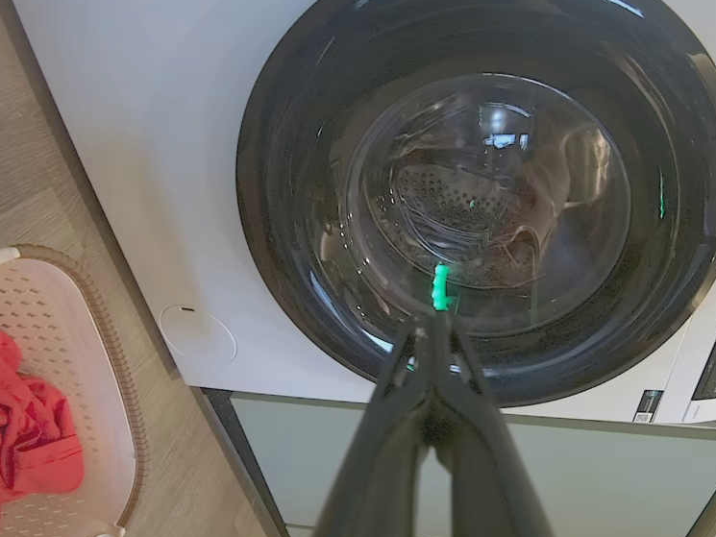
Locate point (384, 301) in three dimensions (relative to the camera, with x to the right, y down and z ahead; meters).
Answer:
(0.031, 0.037, 0.547)

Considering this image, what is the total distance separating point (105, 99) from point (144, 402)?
16.67 inches

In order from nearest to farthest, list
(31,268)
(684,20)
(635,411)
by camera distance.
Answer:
1. (684,20)
2. (31,268)
3. (635,411)

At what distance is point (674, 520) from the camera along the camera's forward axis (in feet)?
2.204

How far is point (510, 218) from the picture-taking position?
0.476m

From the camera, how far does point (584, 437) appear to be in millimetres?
625

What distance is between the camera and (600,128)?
38.4 cm

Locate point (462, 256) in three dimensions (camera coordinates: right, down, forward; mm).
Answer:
(116, -14, 518)

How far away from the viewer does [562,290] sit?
488 millimetres

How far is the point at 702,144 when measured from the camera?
0.334 metres

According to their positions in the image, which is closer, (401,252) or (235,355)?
(401,252)

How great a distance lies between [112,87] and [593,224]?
501mm

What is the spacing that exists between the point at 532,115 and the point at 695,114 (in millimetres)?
134

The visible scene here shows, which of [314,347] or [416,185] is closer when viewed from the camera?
[416,185]

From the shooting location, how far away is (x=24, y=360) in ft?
1.626

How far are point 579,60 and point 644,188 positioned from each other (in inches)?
5.18

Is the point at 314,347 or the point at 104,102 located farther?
the point at 314,347

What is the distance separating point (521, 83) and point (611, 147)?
0.331 ft

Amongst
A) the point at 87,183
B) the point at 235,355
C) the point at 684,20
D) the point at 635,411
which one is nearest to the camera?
the point at 684,20

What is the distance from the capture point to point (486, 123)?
1.415ft

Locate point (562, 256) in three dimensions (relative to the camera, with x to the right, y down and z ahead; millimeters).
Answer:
(215, -12, 473)

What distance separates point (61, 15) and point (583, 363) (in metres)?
0.629

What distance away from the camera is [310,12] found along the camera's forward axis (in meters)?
0.390
